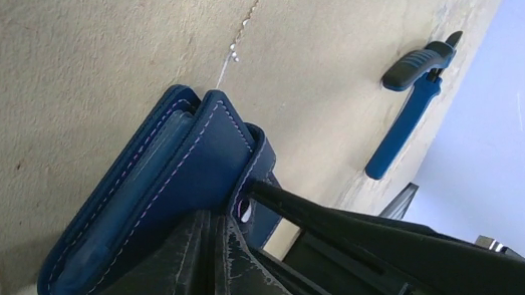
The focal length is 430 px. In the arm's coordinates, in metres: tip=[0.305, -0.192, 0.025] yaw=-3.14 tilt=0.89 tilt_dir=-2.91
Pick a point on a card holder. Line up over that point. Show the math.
Card holder: pixel (196, 154)
Spot straight below the gripper: (169, 195)
Gap right in the picture ≈ 0.001 m
Gap up in the picture ≈ 0.027 m
Picture right, in the arm's axes = (cos(yaw), sin(yaw)) = (cos(-3.14), sin(-3.14)) = (-1.000, -0.002)
Picture up, in the arm's axes = (-sin(yaw), cos(yaw)) = (0.002, -1.000)
Move = gap right * picture right + gap up * picture up = 0.001 * (-1.000, -0.002) + 0.027 * (0.002, -1.000) = (-0.001, -0.027) m
Goal = tip + move = (0.305, -0.192) + (-0.001, -0.027) = (0.304, -0.219) m
Length of the move = sqrt((-0.001)^2 + (-0.027)^2) = 0.027 m
Already lined up (within 0.02 m)? 0.027 >= 0.02, so no
